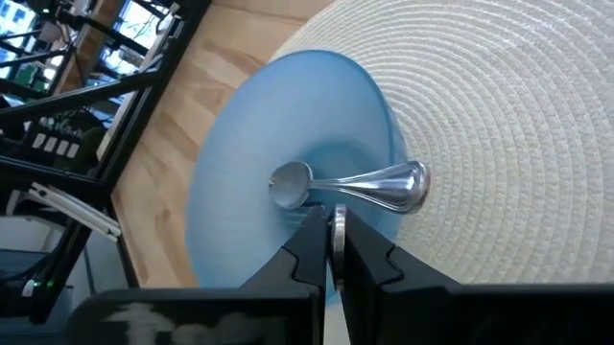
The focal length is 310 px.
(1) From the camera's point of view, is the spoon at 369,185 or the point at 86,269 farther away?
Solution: Farther: the point at 86,269
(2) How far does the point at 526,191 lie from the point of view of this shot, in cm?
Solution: It's roughly 15.8 centimetres from the lens.
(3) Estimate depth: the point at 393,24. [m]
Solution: Roughly 0.245 metres from the viewpoint.
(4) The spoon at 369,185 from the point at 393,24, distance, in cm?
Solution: Straight line: 17.7 centimetres.
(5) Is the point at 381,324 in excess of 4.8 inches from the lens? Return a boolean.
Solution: false
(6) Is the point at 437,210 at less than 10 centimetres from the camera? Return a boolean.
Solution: false
